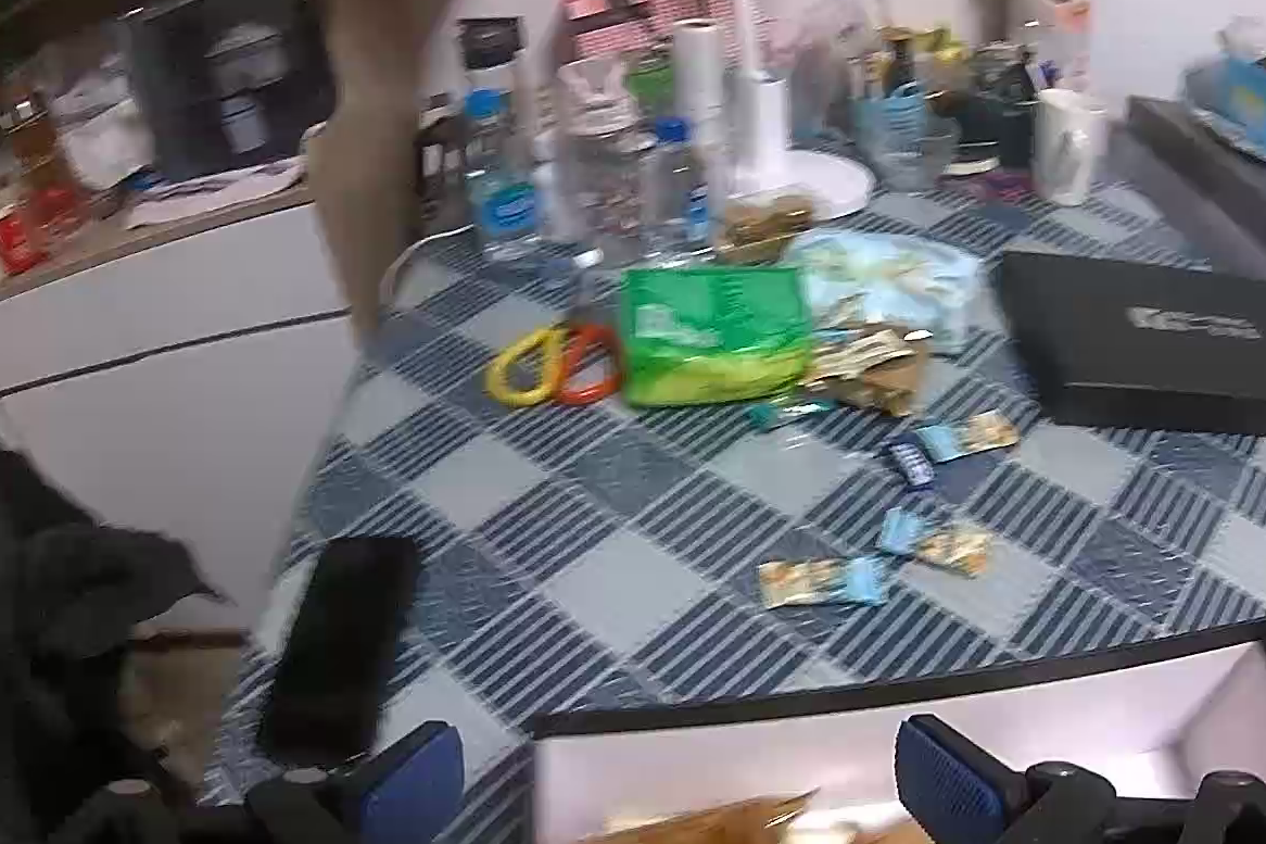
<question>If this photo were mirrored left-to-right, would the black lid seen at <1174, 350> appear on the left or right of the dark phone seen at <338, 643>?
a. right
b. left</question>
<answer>b</answer>
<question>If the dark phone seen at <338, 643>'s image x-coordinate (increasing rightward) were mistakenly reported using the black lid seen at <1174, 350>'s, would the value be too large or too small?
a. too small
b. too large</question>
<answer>b</answer>
